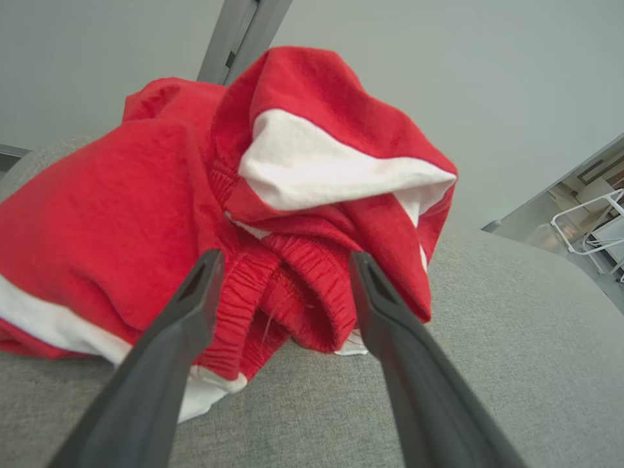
What's nearer the camera in this picture, the spot at (17, 30) or the spot at (187, 298)? Answer in JSON. Answer: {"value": "spot at (187, 298)"}
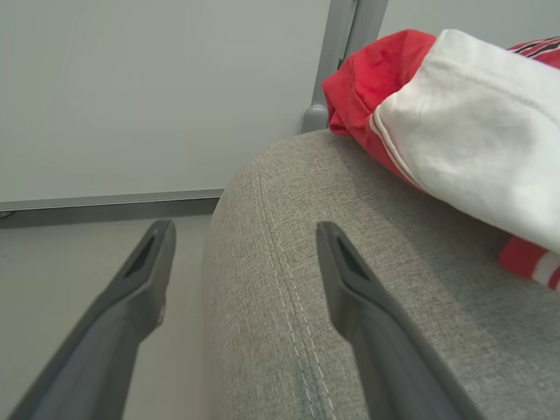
What's nearer the camera in this picture, the spot at (175, 378) or the sofa near (474, 333)? Answer in JSON. Answer: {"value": "sofa near (474, 333)"}
